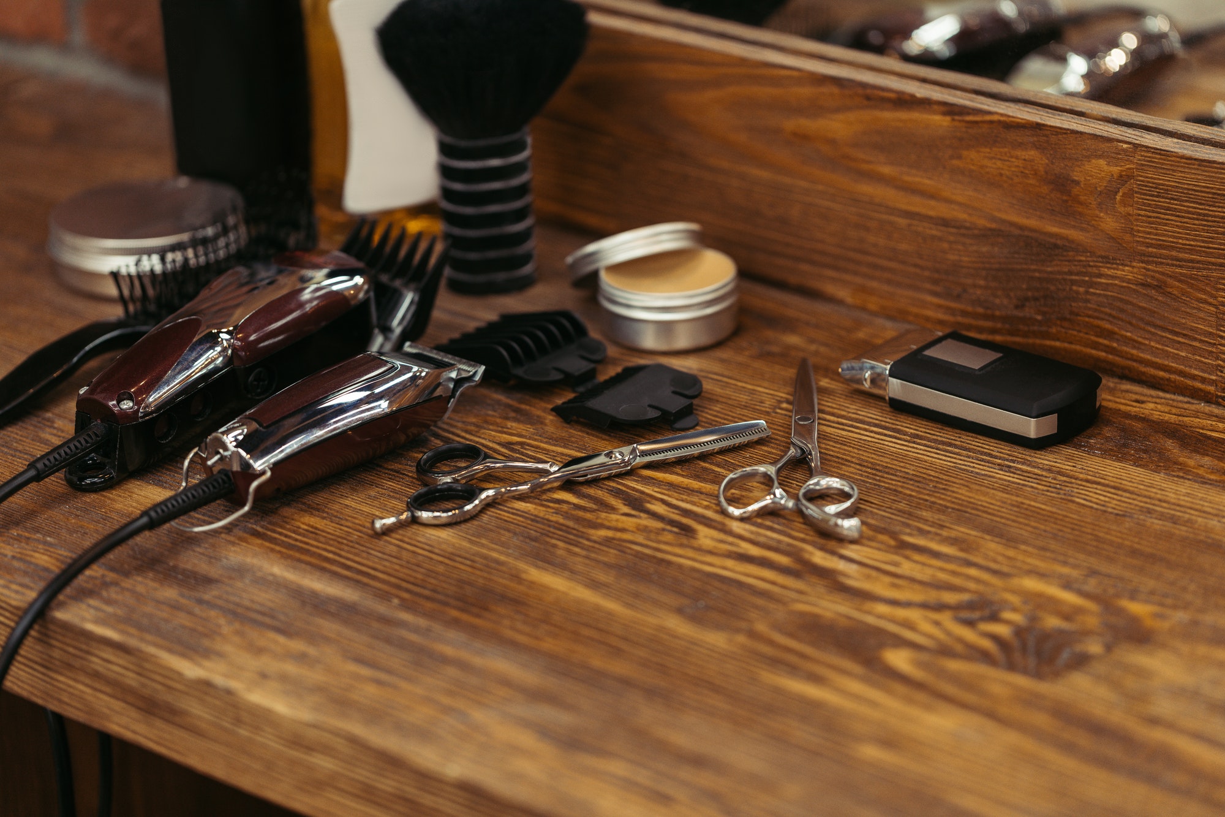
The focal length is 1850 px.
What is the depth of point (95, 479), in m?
0.748
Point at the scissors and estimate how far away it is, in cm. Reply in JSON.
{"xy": [552, 471], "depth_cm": 75.2}
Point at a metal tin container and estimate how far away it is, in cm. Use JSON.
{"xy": [142, 231], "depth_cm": 91.4}
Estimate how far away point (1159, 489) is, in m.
0.743
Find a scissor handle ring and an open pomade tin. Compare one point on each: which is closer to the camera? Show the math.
Scissor handle ring: at (446, 494), depth ≈ 74.2 cm
Open pomade tin: at (661, 287), depth ≈ 86.0 cm
Depths: 74.2 < 86.0
Closer to the camera: scissor handle ring
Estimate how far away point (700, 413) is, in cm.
80.4
